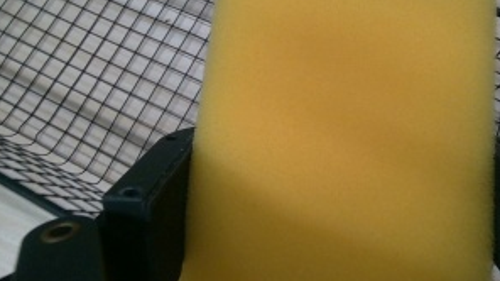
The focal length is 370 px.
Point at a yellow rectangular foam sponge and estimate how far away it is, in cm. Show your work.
Location: (338, 210)
Edges: (194, 141), (492, 147)
Apparent size = √((492 − 194)² + (147 − 141)²) = 298 px
Actual size ≈ 6.6 cm
Depth = focal length × actual size / apparent size = 370 × 6.6 / 298 = 8.2 cm
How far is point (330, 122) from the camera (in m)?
0.081
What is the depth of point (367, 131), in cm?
8.1
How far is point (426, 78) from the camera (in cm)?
8.2
